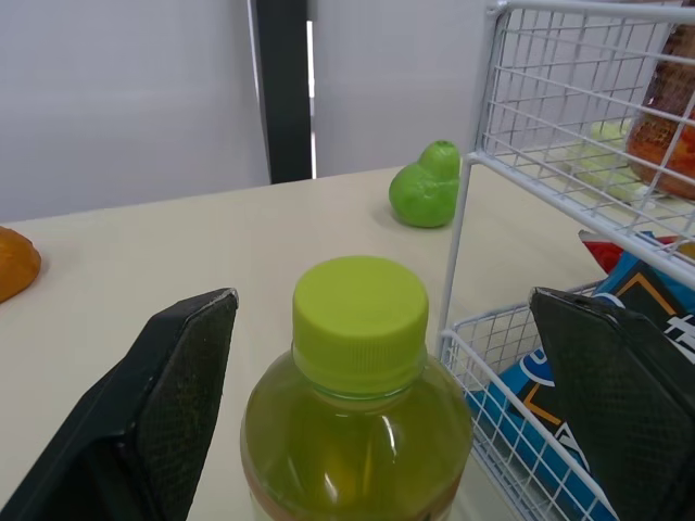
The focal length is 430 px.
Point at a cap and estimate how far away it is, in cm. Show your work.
Location: (361, 306)
Opposite edges: (360, 256), (360, 394)
Apparent size = 394 - 256 = 138 px
True size: about 2.9 cm
Distance = focal length * true size / apparent size = 430 * 2.9 / 138 = 9.0 cm
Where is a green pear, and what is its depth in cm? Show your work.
Location: (424, 190)
Opposite edges: (419, 225), (429, 145)
Apparent size = sqrt((429 - 419)^2 + (225 - 145)^2) = 81 px
True size: about 8.1 cm
Distance = focal length * true size / apparent size = 430 * 8.1 / 81 = 43.0 cm
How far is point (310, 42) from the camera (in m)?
0.592
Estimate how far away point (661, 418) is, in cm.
6.1
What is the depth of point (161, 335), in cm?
7.1
